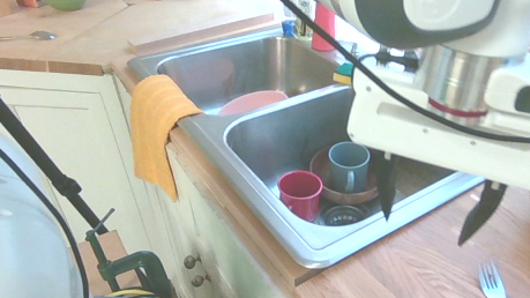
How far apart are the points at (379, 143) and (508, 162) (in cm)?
12.0
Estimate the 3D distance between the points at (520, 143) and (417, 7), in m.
0.179
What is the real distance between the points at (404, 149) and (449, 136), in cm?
4.5
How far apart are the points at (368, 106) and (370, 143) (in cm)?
4.0
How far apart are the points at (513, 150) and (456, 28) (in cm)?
14.9
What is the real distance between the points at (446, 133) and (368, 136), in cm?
7.5
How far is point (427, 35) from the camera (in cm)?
30.4
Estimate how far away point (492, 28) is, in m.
0.338
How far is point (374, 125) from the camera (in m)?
0.442
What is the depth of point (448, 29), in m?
0.305
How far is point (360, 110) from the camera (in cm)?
43.9
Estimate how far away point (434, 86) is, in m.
0.381
